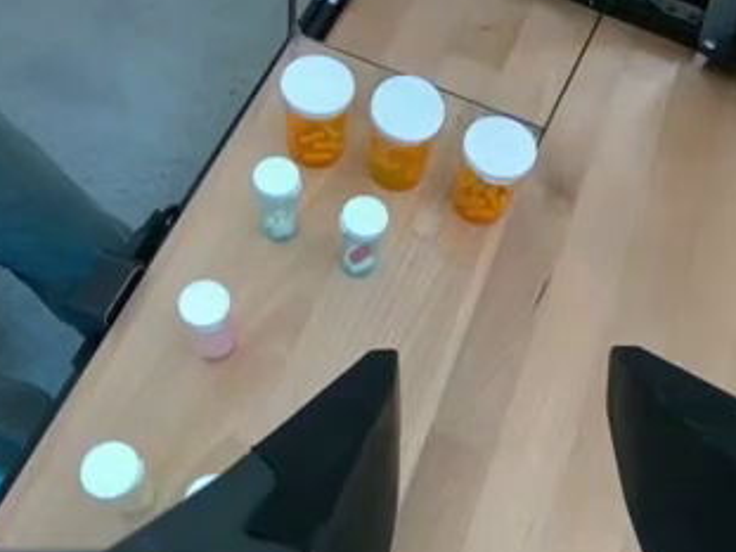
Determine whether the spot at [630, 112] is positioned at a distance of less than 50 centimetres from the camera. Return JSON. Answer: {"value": false}
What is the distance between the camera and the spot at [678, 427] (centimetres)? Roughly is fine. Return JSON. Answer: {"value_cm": 8}
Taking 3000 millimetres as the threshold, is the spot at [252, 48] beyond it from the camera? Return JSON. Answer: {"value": false}
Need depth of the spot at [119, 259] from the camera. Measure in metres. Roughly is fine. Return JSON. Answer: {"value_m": 0.48}
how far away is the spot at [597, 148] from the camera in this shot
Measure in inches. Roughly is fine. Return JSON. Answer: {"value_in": 24}
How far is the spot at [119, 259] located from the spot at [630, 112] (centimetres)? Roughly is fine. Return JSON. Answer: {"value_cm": 42}
